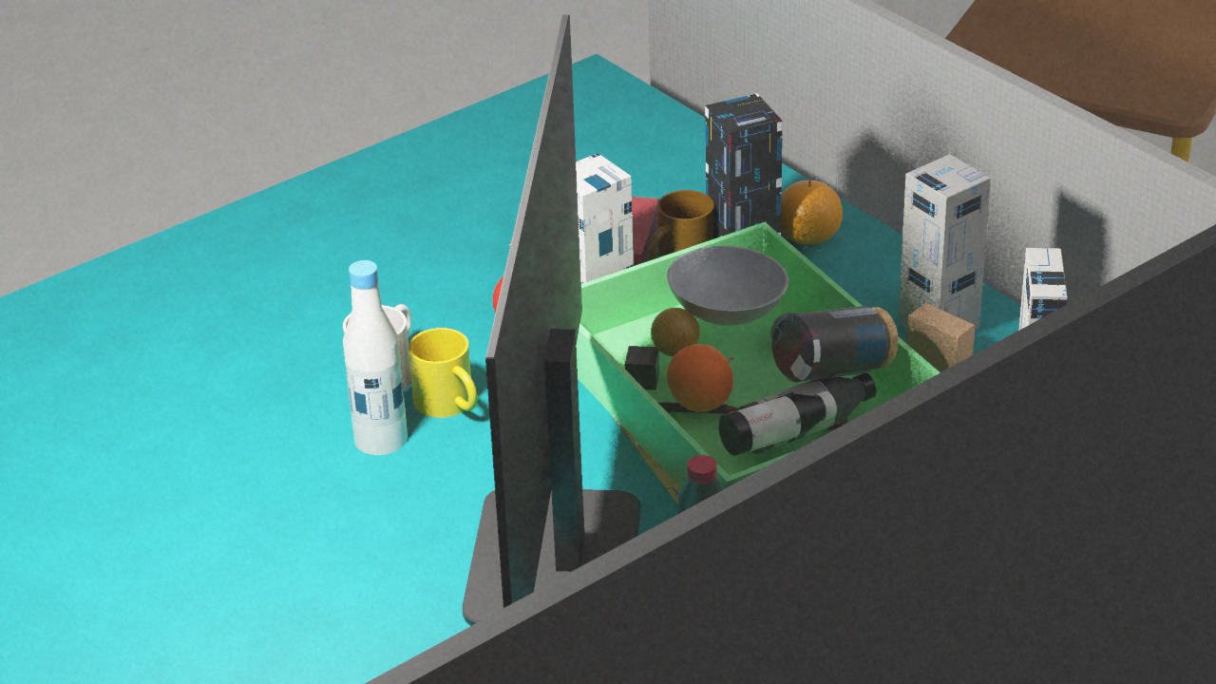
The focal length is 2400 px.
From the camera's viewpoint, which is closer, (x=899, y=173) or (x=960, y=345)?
(x=960, y=345)

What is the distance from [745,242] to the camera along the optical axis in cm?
289.2

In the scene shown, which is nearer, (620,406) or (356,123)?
(620,406)

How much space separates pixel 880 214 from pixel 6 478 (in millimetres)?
1209

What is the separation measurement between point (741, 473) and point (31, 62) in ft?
8.744

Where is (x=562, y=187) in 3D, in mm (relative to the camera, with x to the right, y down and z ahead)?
(-46, -159, 2465)

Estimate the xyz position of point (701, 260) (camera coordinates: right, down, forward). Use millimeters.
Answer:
(110, -96, 2824)

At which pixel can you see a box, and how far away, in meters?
(744, 163), 2.861 meters

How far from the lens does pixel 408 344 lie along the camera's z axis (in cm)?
271.4

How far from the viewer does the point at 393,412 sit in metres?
2.649

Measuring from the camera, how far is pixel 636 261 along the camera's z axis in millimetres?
2941

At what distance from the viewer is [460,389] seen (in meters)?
2.715

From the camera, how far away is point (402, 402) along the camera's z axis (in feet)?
8.723

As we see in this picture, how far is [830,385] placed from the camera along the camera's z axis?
2652 mm

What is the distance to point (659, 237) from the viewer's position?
2899 mm

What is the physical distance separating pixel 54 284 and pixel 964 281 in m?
1.115

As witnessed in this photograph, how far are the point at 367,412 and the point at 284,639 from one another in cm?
31.2

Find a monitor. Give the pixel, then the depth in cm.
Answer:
(541,386), 232.5 cm

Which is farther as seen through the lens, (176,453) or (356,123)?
(356,123)
